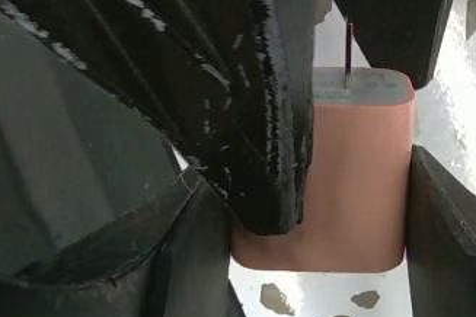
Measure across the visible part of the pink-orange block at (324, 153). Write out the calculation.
True span ≈ 4.7 cm
Opposite edges: (315, 271), (332, 68)
Span in the image = √((332 − 315)² + (271 − 68)²) = 204 px
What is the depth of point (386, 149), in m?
0.122
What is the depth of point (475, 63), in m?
0.251
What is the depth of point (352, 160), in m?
0.122
